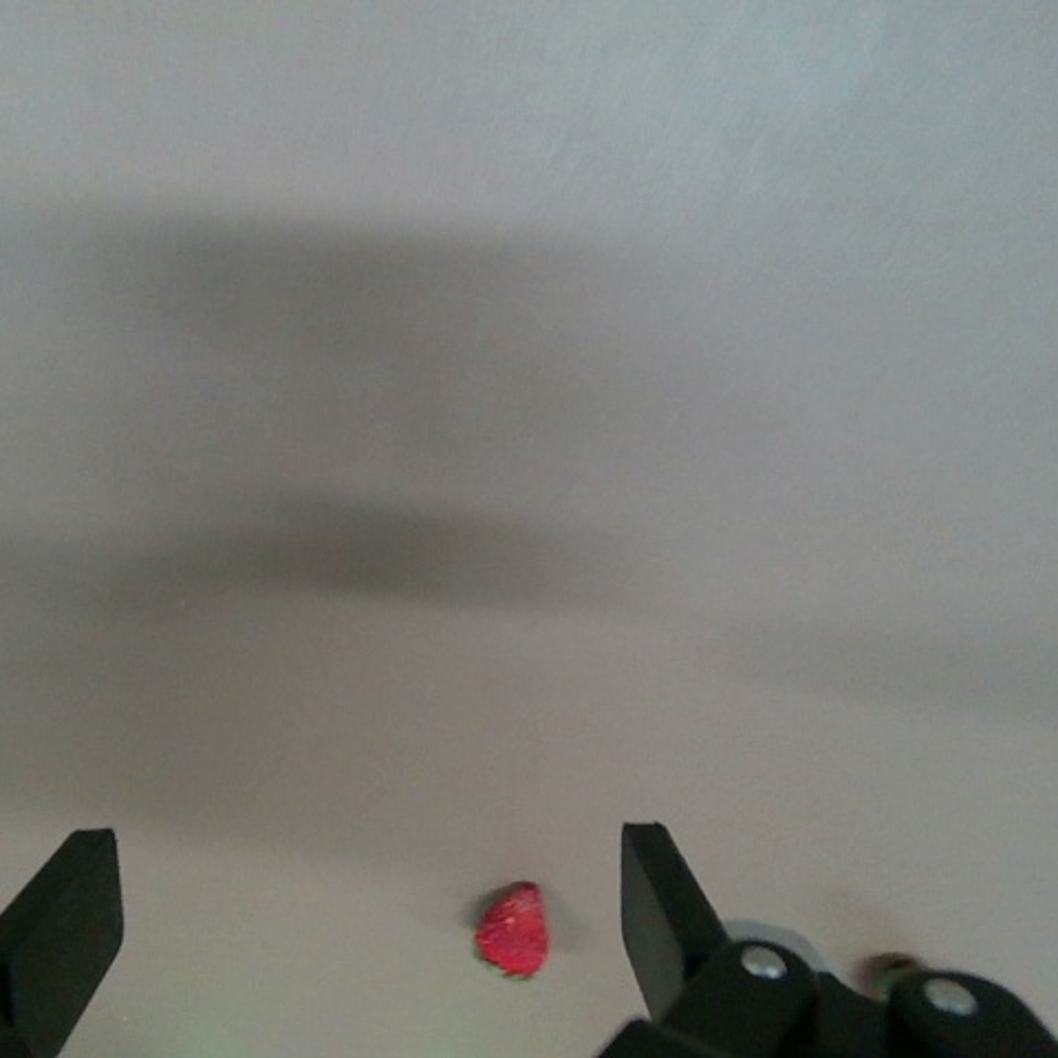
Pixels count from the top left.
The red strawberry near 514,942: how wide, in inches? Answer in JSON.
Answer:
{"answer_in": 1.2}
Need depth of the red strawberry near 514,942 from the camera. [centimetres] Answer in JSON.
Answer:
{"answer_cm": 36.7}
